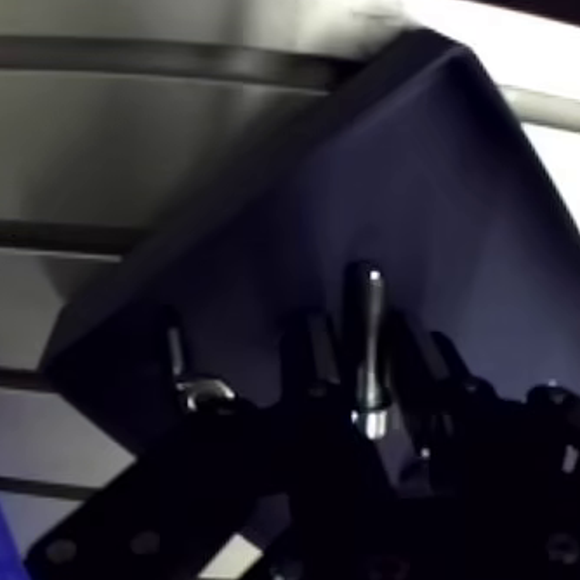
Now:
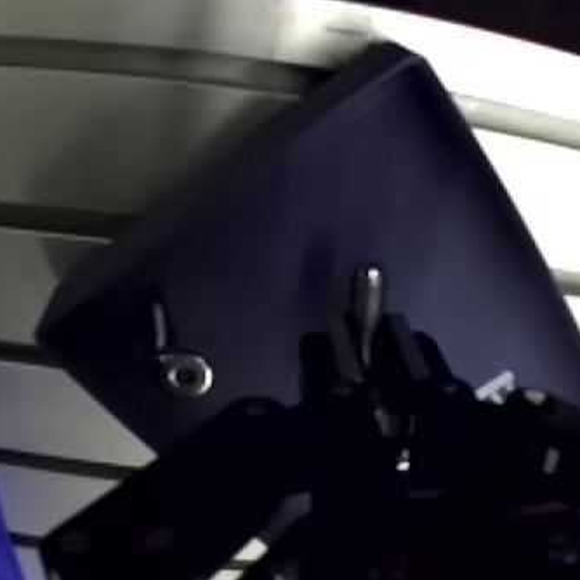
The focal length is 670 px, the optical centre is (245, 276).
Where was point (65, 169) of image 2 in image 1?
[64, 181]
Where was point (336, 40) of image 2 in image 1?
[363, 28]
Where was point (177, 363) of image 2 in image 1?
[196, 389]
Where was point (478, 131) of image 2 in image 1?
[525, 126]
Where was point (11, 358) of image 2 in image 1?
[16, 385]
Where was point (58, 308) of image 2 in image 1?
[63, 336]
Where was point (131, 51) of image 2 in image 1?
[133, 47]
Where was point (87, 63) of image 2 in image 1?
[85, 62]
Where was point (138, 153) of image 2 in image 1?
[145, 161]
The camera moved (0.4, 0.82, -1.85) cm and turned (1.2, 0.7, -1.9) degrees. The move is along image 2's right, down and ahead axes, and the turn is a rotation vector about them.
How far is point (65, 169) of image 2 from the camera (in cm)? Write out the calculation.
Same point in image 1: (64, 181)
Lens distortion: too large to triangulate
Depth ≈ 18.6 cm
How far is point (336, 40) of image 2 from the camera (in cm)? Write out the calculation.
Same point in image 1: (363, 28)
Lens distortion: too large to triangulate
Depth ≈ 17.1 cm
